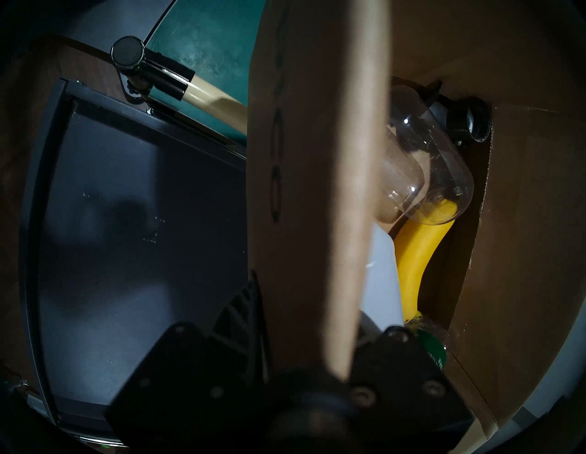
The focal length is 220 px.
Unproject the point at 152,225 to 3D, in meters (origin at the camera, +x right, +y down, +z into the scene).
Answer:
(-0.188, -0.001, 0.291)

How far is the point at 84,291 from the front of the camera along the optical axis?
0.885ft

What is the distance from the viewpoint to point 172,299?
0.344m

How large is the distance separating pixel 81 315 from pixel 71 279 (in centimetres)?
6.7

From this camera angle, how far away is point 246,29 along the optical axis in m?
0.289

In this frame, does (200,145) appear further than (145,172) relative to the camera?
No

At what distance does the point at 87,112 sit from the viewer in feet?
0.664

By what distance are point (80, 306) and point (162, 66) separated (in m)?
0.343

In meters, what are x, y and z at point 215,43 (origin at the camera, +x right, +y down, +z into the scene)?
(-0.105, -0.259, 0.278)

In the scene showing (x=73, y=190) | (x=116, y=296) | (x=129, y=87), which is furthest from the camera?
(x=129, y=87)

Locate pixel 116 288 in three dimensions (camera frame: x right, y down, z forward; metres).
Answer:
(-0.254, 0.092, 0.294)

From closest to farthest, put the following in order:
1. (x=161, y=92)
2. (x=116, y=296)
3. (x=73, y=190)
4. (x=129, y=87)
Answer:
(x=73, y=190) < (x=161, y=92) < (x=116, y=296) < (x=129, y=87)

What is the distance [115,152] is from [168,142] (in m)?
0.064

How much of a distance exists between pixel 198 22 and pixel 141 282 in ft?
1.251

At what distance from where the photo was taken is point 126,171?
252mm

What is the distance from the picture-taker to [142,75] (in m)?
0.175

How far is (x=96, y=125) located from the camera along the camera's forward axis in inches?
8.48

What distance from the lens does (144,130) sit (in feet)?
0.800

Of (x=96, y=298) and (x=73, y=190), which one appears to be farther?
(x=96, y=298)

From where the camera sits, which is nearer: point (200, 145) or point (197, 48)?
point (200, 145)

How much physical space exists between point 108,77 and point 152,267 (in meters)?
0.942

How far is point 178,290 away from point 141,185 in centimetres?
17.3

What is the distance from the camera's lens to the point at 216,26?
10.52 inches
